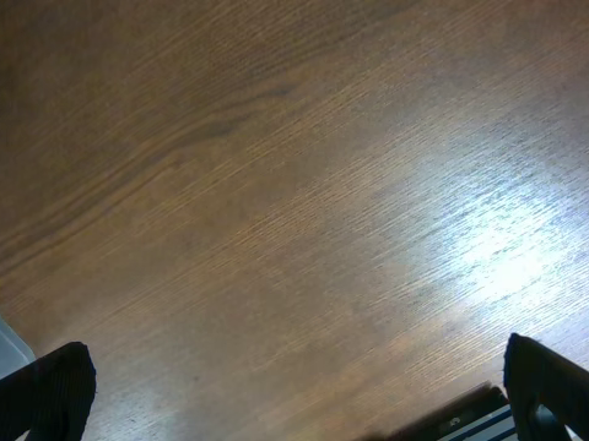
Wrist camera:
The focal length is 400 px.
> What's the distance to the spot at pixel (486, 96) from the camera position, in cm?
The depth is 29.3 centimeters.
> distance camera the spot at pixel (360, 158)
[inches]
Estimated at 11.8 inches.
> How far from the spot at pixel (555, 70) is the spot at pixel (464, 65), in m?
They're about 0.068 meters apart.
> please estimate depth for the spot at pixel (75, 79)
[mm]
The camera is 273 millimeters from the spot at pixel (75, 79).
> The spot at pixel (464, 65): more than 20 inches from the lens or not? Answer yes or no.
No.
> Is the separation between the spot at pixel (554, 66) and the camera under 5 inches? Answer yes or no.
No.
